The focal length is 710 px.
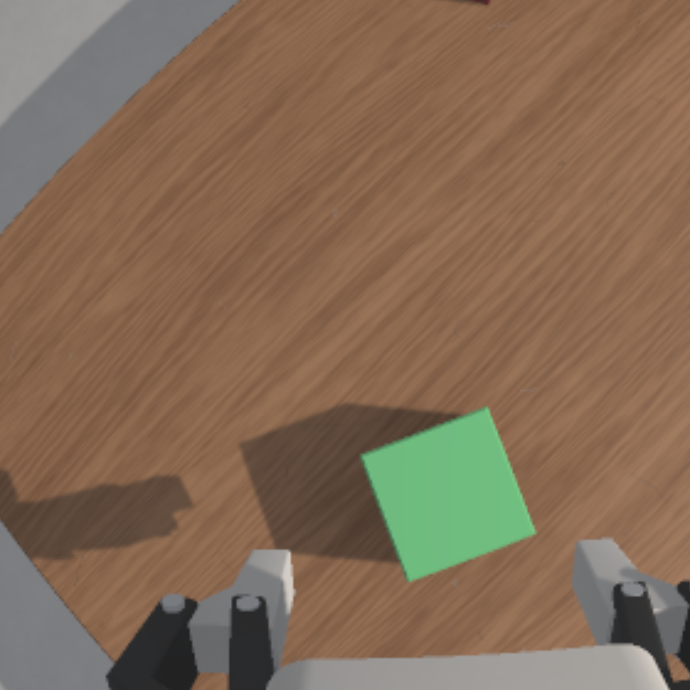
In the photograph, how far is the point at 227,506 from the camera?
0.28 metres

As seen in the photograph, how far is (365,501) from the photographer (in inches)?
10.86

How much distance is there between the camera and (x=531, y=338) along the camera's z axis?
277 mm

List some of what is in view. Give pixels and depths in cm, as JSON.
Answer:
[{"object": "cube", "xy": [447, 494], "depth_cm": 22.8}]

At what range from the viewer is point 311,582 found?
27.3 cm

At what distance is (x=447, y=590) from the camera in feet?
0.87

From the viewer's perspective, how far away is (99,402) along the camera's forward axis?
0.30 meters

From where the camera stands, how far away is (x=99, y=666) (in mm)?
1085
